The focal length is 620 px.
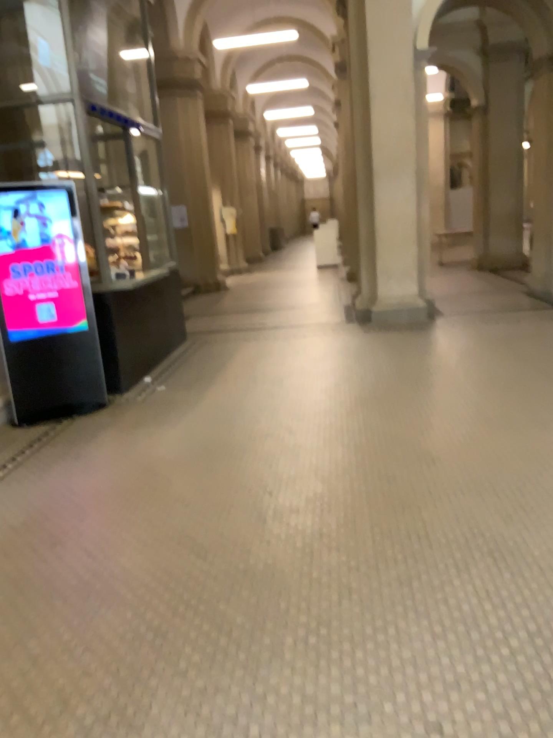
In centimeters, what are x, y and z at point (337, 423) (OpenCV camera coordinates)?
(41, 39, 426)

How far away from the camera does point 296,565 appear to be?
103 inches

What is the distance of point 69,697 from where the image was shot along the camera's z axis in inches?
77.3

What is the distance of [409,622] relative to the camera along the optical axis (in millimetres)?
2178

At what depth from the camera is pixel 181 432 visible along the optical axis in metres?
4.36

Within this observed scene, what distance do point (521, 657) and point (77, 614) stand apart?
5.29 feet

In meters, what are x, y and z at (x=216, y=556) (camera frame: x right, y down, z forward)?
(-0.27, 0.84, 2.73)

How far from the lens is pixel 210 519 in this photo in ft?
10.1

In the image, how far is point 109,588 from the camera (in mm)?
2549

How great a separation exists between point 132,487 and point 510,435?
7.60ft

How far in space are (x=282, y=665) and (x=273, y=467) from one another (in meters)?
1.67

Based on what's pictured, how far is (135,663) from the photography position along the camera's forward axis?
6.88 ft

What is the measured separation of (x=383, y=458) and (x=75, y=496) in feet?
5.84

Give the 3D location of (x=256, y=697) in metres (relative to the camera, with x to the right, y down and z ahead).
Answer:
(-0.07, 1.02, 1.90)

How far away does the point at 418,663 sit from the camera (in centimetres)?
199

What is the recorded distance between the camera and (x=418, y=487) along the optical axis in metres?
3.22

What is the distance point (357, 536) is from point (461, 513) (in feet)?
1.72
